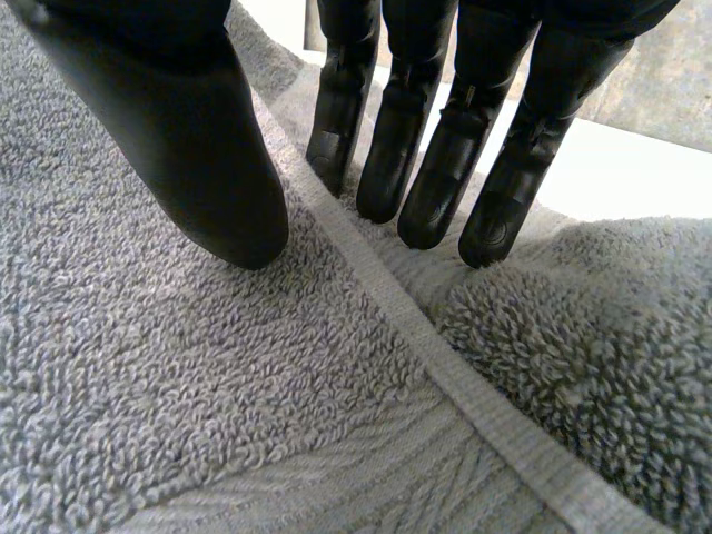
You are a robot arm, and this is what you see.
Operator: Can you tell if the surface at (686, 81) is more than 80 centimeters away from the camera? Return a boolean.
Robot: false
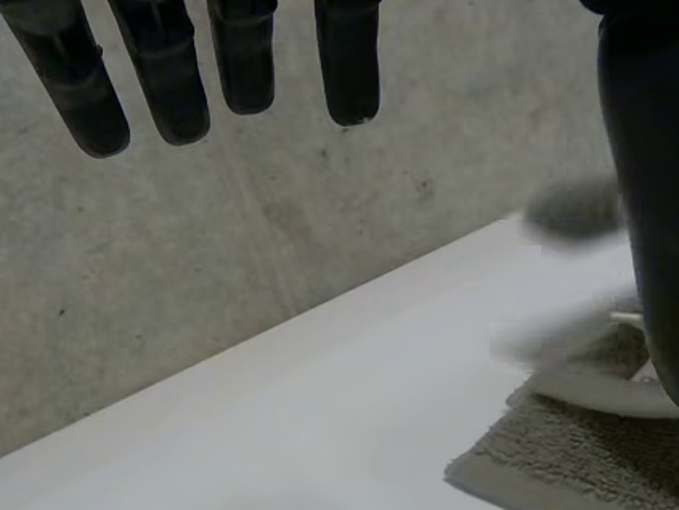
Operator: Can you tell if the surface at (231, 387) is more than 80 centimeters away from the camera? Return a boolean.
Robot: false
